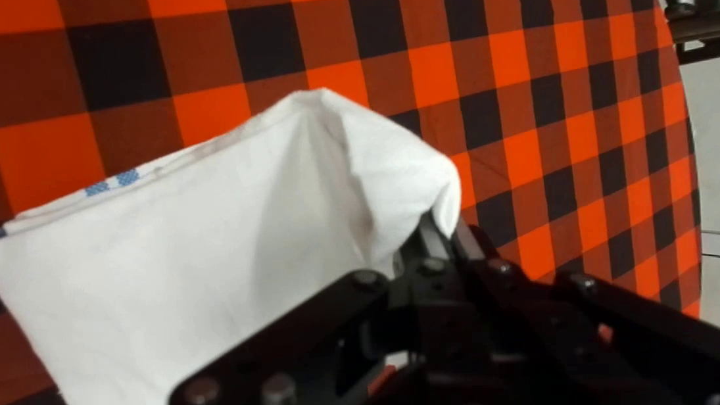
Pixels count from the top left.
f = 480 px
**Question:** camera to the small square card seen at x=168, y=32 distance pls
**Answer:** I don't see any small square card in this image.

**Question:** Does the photo show a white towel?
**Answer:** Yes

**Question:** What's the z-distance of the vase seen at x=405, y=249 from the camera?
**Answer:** No vase in view, so I can't say.

**Question:** How far apart are point x=29, y=129 and point x=628, y=277 in real space, point to point?
**Answer:** Best guess: 50.5 cm.

**Question:** point x=115, y=250 further than 30 cm from cam
**Answer:** No

